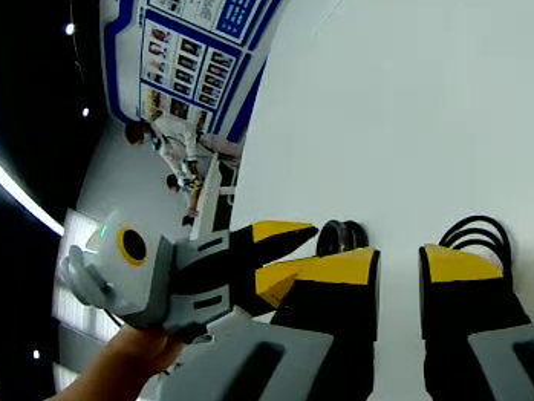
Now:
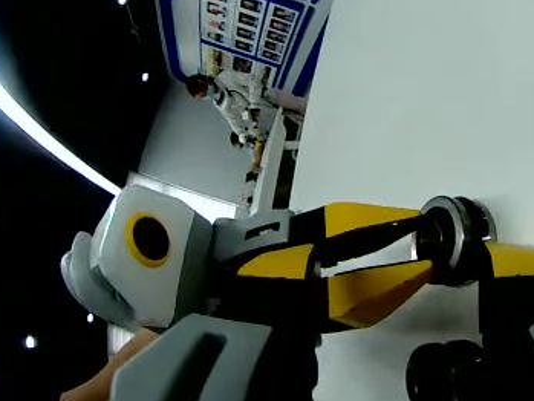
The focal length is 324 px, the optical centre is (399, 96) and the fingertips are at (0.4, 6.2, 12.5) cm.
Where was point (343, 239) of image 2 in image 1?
[264, 243]
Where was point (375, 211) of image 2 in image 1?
[287, 226]
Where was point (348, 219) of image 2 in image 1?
[268, 232]
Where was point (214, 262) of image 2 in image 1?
[176, 269]
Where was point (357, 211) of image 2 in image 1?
[275, 227]
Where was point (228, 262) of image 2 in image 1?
[186, 269]
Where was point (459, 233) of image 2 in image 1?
[340, 244]
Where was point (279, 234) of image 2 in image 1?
[222, 245]
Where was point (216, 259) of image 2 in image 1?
[177, 267]
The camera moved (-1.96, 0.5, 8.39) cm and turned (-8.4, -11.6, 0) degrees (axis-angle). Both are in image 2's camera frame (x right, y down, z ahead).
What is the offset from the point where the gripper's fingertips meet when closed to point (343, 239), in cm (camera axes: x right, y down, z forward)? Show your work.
Same point in image 1: (264, 243)
Lens distortion: too large to triangulate
Depth ≈ 14.0 cm
Right of the camera ≈ -2.6 cm
Down from the camera ≈ 6.7 cm
From the fingertips = (right, down, depth) - fingertips = (-2.6, 6.7, 14.0) - (0.4, 6.2, 12.5) = (-3.0, 0.5, 1.5) cm
Between the fingers? maybe
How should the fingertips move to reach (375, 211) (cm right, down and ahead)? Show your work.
Same point in image 1: (287, 226)
Lens distortion: too large to triangulate
Depth ≈ 14.8 cm
Right of the camera ≈ -1.2 cm
Down from the camera ≈ 5.5 cm
From the fingertips = (right, down, depth) - fingertips = (-1.2, 5.5, 14.8) - (0.4, 6.2, 12.5) = (-1.6, -0.7, 2.3) cm
Between the fingers? no
